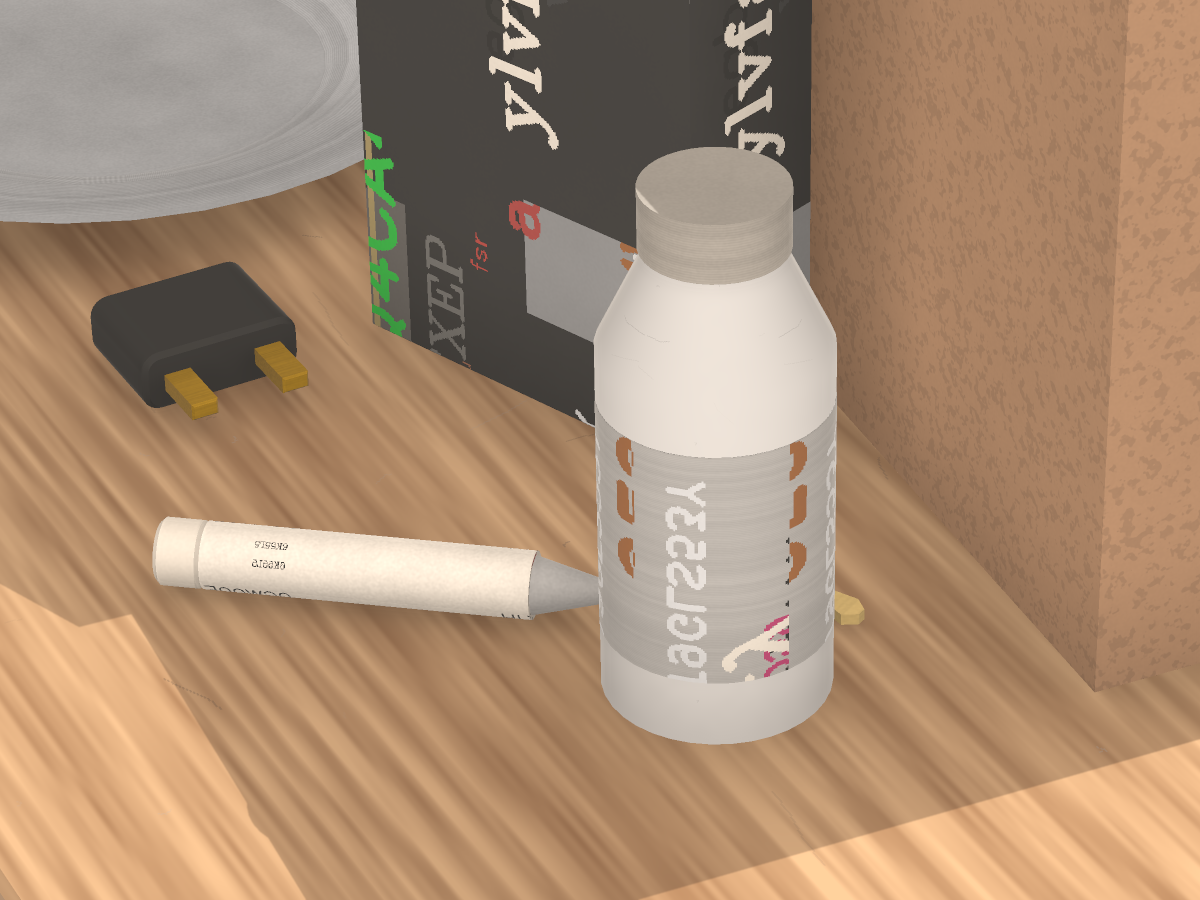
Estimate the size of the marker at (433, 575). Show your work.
Actual size ≈ 9.4 cm
Edges: (153, 549), (598, 591)
Size in the image = √((598 − 153)² + (591 − 549)²) = 447 px
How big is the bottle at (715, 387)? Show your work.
Actual size ≈ 12.1 cm
Edges: (715, 147), (715, 743)
Size in the image = 743 − 147 = 596 px
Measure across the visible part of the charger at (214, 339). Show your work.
Actual size ≈ 4.0 cm
Edges: (115, 368), (289, 318)
Size in the image = √((289 − 115)² + (368 − 318)²) = 181 px
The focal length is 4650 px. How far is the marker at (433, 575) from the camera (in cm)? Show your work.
Depth = focal length × actual size / size in the image = 4650 × 9.4 / 447 = 97.8 cm
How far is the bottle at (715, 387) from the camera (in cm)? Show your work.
Depth = focal length × actual size / size in the image = 4650 × 12.1 / 596 = 94.4 cm
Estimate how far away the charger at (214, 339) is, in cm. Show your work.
Depth = focal length × actual size / size in the image = 4650 × 4.0 / 181 = 102.8 cm
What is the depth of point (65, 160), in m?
1.120
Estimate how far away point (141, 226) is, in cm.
110.1
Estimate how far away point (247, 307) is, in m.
1.041
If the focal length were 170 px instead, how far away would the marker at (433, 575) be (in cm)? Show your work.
Depth = focal length × actual size / size in the image = 170 × 9.4 / 447 = 3.6 cm
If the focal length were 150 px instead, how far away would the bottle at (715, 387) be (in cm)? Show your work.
Depth = focal length × actual size / size in the image = 150 × 12.1 / 596 = 3.0 cm
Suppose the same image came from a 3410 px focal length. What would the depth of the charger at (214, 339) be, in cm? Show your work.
Depth = focal length × actual size / size in the image = 3410 × 4.0 / 181 = 75.4 cm
